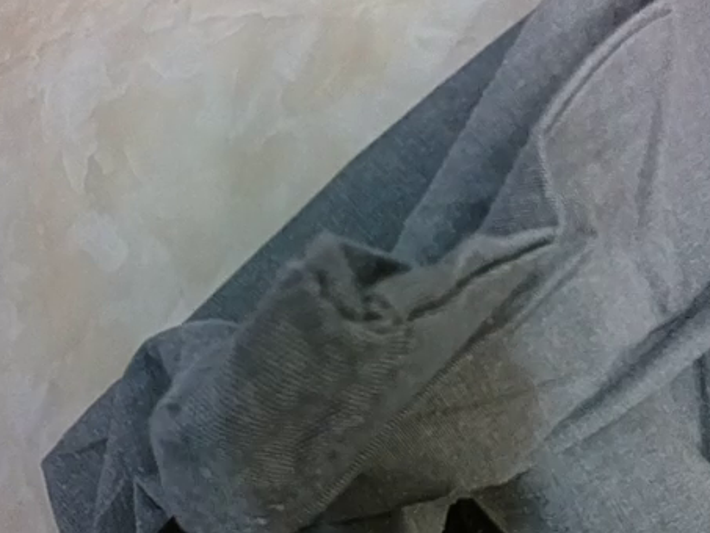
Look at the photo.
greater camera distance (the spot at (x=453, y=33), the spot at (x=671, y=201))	the spot at (x=453, y=33)
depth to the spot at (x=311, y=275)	11 cm
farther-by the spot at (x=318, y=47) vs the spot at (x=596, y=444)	4 cm
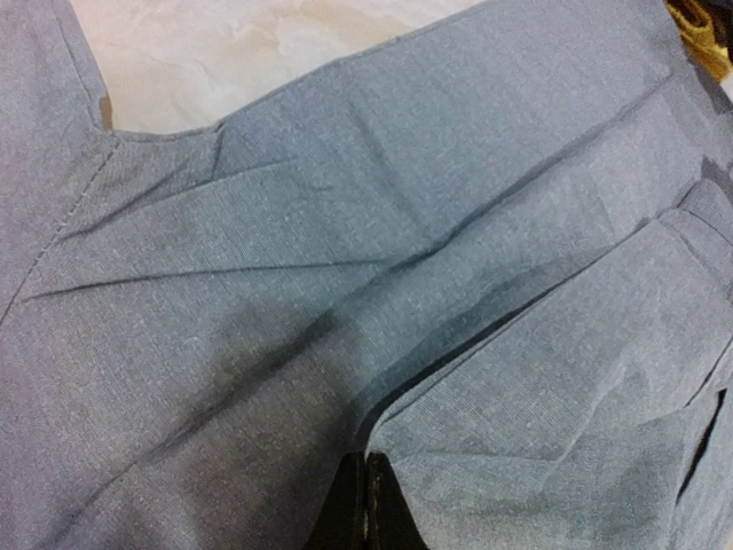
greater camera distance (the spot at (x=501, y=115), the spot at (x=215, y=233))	the spot at (x=501, y=115)
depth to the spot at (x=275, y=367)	10 cm
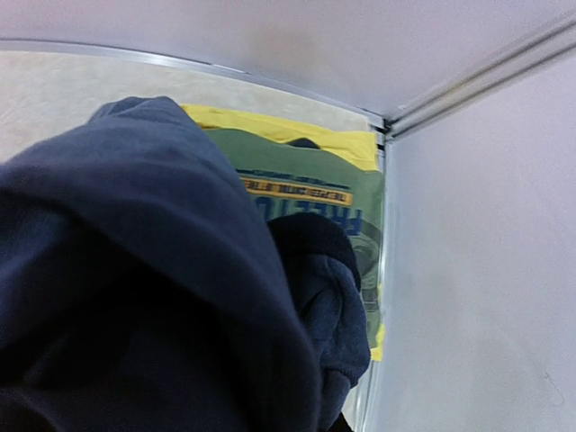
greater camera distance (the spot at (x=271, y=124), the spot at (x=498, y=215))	the spot at (x=271, y=124)
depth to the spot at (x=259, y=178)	25 cm
